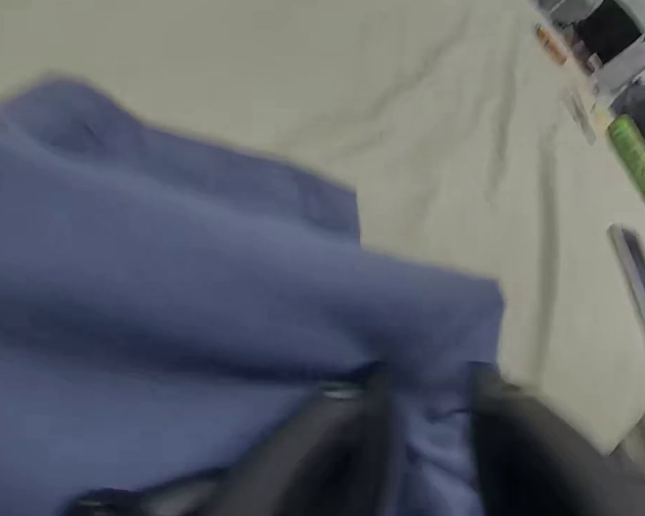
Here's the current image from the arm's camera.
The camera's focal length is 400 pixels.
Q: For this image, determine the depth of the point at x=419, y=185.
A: Close to 8.8 in.
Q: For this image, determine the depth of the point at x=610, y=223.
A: Close to 14.1 in.
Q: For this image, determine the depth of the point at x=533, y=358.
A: Close to 8.2 in.
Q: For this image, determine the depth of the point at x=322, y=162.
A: Close to 7.6 in.
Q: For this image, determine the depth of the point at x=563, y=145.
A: Close to 15.1 in.
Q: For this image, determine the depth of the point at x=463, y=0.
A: Close to 17.7 in.
